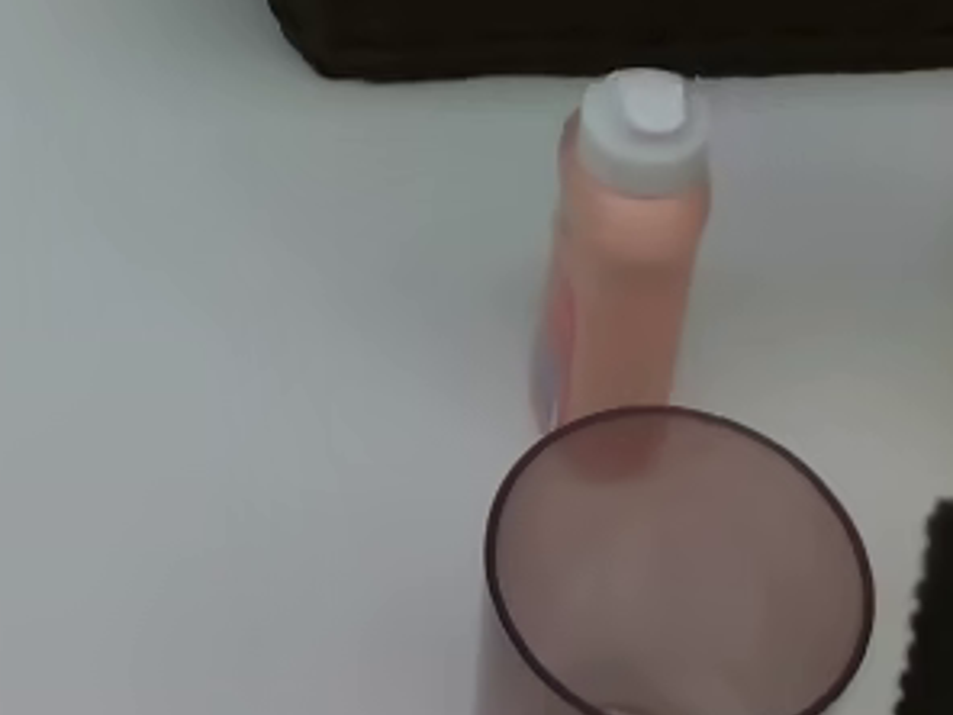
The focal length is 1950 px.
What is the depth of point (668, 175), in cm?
41.6
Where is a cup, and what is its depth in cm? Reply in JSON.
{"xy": [674, 568], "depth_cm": 41.2}
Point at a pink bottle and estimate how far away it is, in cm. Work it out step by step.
Pixel: (632, 162)
Edge pixels: (555, 245), (693, 261)
Size in the image = √((693 - 555)² + (261 - 245)²) = 139 px
Physical size ≈ 3.2 cm
Depth = focal length · physical size / size in the image = 1950 · 3.2 / 139 = 44.9 cm
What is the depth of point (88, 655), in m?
0.459
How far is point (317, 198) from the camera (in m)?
0.552
